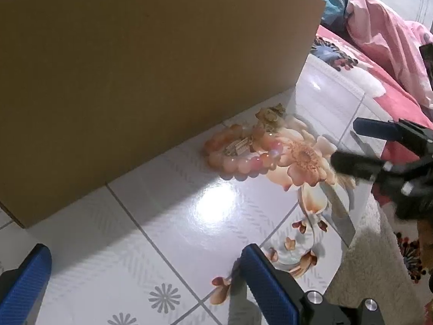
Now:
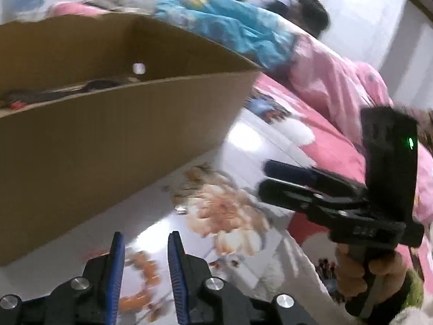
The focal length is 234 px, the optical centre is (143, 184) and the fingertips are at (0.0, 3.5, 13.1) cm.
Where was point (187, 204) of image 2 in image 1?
[263, 149]
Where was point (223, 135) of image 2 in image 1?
[294, 78]
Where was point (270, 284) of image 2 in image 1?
[356, 258]
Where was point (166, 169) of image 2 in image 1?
[235, 109]
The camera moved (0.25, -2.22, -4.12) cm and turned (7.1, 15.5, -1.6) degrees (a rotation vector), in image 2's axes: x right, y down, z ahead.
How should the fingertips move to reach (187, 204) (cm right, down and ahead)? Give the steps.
Match in image 1: (263, 149)
Lens distortion: too large to triangulate
Depth ≈ 21.5 cm
Right of the camera = (x − centre x) × depth ÷ focal length = (187 − 143) × 21.5 ÷ 234 = 4.0 cm
Down from the camera = (y − centre y) × depth ÷ focal length = (204 − 184) × 21.5 ÷ 234 = 1.8 cm
From the fingertips = (right, down, depth) − fingertips = (4.0, 1.8, 21.5) − (0.0, 3.5, 13.1) = (4.0, -1.7, 8.4) cm
Is that point where the fingertips would close? no
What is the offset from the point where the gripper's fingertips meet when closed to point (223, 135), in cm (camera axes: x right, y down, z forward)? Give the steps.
Match in image 1: (294, 78)
Lens distortion: too large to triangulate
Depth ≈ 27.7 cm
Right of the camera ≈ 10.1 cm
Down from the camera ≈ -6.1 cm
From the fingertips = (right, down, depth) − fingertips = (10.1, -6.1, 27.7) − (0.0, 3.5, 13.1) = (10.1, -9.6, 14.6) cm
Is that point where the fingertips would close? no
